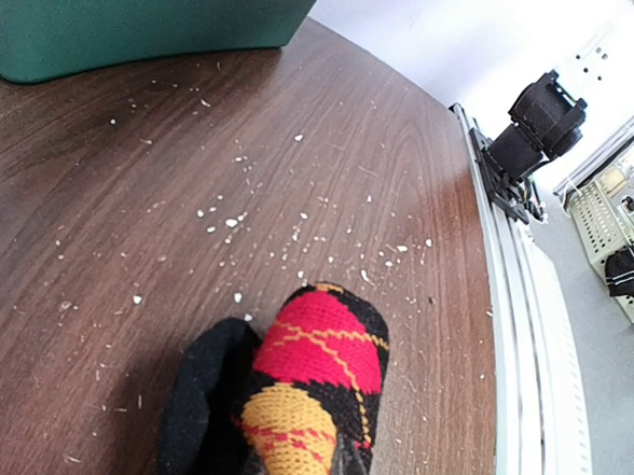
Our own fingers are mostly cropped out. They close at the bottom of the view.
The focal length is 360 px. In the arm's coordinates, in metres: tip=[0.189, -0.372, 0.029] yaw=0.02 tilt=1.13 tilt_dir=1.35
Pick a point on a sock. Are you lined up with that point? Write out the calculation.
Sock: pixel (314, 387)
Spot straight below the gripper: (302, 453)
Offset right in the image: about -0.005 m (measured parallel to the ground, though from here the point appears right of the landing spot)
Offset up in the image: about 0.015 m
Image right, in the arm's axes = (cos(yaw), sin(yaw)) = (cos(0.02), sin(0.02)) = (1.000, 0.020)
Image up, in the arm's axes = (-sin(yaw), cos(yaw)) = (-0.020, 1.000)
Move = offset right * image right + offset up * image up = -0.005 * (1.000, 0.020) + 0.015 * (-0.020, 1.000) = (-0.005, 0.015) m
Goal = tip + move = (0.189, -0.372) + (-0.005, 0.015) = (0.184, -0.357) m
Length of the move = sqrt((-0.005)^2 + 0.015^2) = 0.016 m
Lined up (within 0.02 m)? 0.016 < 0.02, so yes
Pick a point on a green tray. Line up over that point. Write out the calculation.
Green tray: pixel (36, 40)
Spot straight below the gripper: (302, 453)
Offset right in the image: about -0.158 m
Offset up in the image: about 0.158 m
Image right, in the arm's axes = (cos(yaw), sin(yaw)) = (cos(0.02), sin(0.02)) = (1.000, 0.020)
Image up, in the arm's axes = (-sin(yaw), cos(yaw)) = (-0.020, 1.000)
Move = offset right * image right + offset up * image up = -0.158 * (1.000, 0.020) + 0.158 * (-0.020, 1.000) = (-0.161, 0.155) m
Goal = tip + move = (0.189, -0.372) + (-0.161, 0.155) = (0.028, -0.217) m
Length of the move = sqrt((-0.161)^2 + 0.155^2) = 0.223 m
Lined up already (within 0.02 m)? 0.223 >= 0.02, so no
